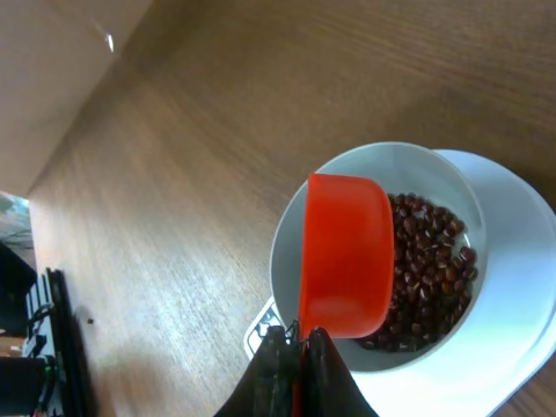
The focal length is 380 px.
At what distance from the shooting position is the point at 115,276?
507 millimetres

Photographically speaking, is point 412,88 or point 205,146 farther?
point 205,146

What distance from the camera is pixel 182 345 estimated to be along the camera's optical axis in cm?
37.8

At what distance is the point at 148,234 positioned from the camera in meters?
0.491

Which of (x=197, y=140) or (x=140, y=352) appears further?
(x=197, y=140)

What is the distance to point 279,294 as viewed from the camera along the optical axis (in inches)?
8.50

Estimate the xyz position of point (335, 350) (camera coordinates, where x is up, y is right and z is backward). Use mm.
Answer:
(-30, 12, -78)

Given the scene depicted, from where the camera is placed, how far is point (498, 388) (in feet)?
0.596

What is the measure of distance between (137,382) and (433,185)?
0.364 metres

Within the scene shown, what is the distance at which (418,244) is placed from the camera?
0.677 ft

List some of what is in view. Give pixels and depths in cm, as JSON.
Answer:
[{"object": "beans", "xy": [429, 272], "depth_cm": 19.8}, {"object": "scoop", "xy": [344, 255], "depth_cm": 10.4}]

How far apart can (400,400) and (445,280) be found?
0.075m

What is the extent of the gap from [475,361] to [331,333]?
4.70 inches

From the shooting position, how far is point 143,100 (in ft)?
2.150

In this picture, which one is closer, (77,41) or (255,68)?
(255,68)

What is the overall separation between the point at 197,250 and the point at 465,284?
0.959 ft

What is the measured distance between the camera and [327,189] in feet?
0.384

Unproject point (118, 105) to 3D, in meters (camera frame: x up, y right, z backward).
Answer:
(0.192, -0.296, -0.721)
